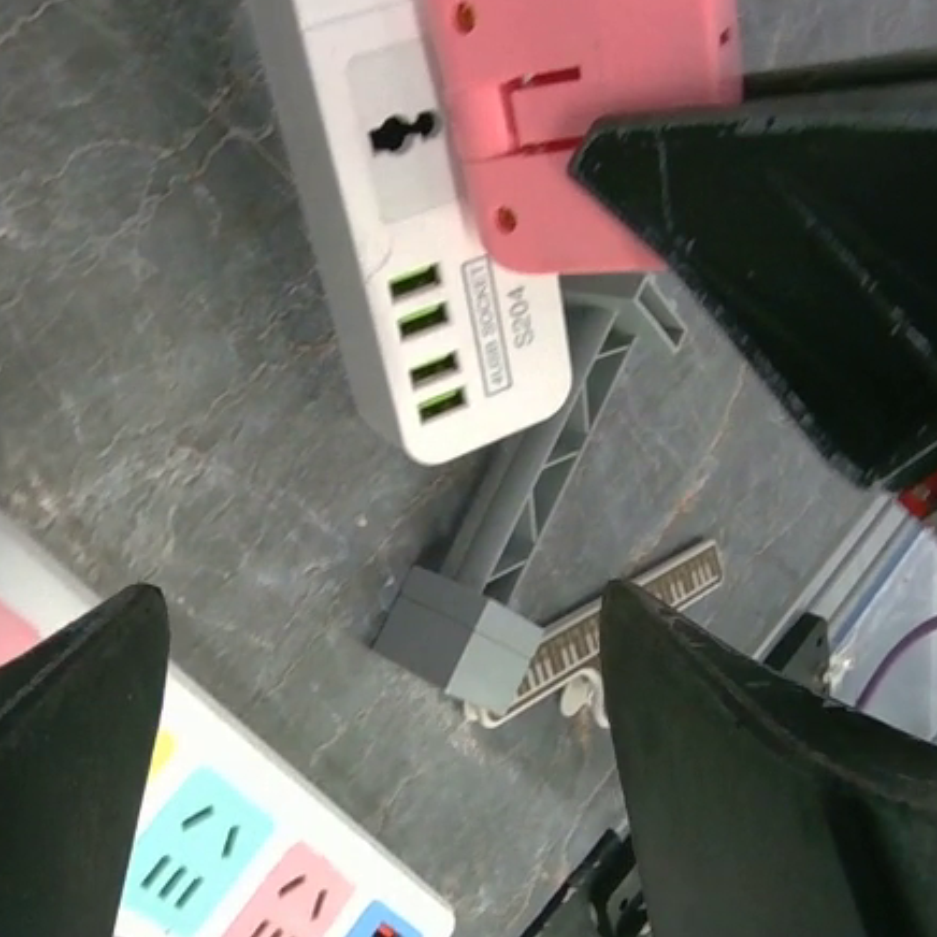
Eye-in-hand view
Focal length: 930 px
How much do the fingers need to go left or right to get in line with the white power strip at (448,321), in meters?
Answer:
0.016 meters to the right
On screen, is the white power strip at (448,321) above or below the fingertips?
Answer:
above
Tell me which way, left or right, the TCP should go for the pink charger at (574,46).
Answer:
right
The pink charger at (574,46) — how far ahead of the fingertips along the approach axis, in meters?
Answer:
0.091 meters
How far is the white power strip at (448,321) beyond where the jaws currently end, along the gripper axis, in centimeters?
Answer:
8.9 centimeters
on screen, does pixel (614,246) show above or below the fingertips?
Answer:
above
